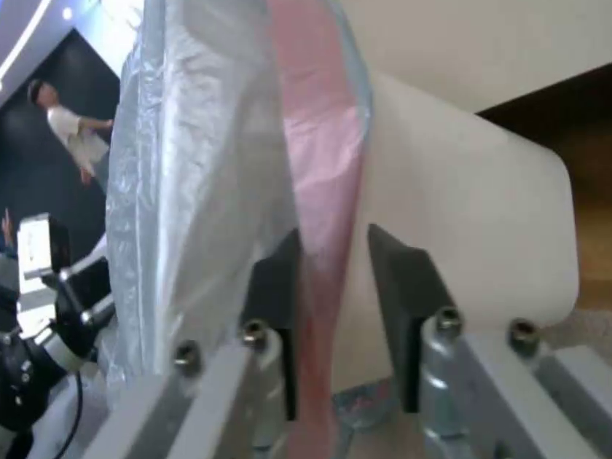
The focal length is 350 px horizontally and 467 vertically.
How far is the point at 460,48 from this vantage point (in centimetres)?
32.3

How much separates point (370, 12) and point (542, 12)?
0.476 ft

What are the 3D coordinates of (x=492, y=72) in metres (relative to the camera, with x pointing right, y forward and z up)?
(0.175, 0.324, 0.110)

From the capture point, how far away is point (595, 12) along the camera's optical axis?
0.257 m

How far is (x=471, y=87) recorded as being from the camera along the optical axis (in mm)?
344

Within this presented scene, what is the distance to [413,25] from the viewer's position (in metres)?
0.329

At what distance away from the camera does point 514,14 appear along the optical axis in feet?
0.930

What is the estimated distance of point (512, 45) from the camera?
300 millimetres

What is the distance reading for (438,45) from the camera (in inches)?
13.09

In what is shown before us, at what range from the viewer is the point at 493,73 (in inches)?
12.79

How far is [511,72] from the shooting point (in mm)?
315

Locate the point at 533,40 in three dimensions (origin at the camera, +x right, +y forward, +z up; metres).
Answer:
(0.191, 0.290, 0.119)

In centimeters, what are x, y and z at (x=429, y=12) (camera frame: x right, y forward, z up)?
(11.2, 31.5, 14.8)

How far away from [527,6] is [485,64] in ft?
0.172
